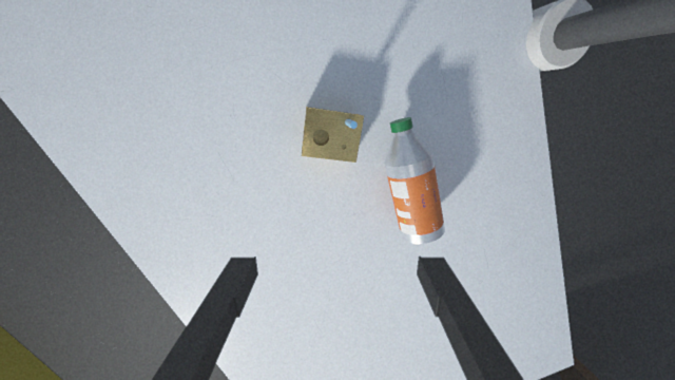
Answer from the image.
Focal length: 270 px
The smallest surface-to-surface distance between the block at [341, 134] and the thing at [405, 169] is 4 centimeters.
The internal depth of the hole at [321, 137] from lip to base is 2 centimeters.
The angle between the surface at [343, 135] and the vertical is 90 degrees.
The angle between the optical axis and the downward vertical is 20 degrees.
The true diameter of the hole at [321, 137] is 2 centimeters.
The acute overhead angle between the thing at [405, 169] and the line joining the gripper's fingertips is 74 degrees.
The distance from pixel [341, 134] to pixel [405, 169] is 10 centimeters.
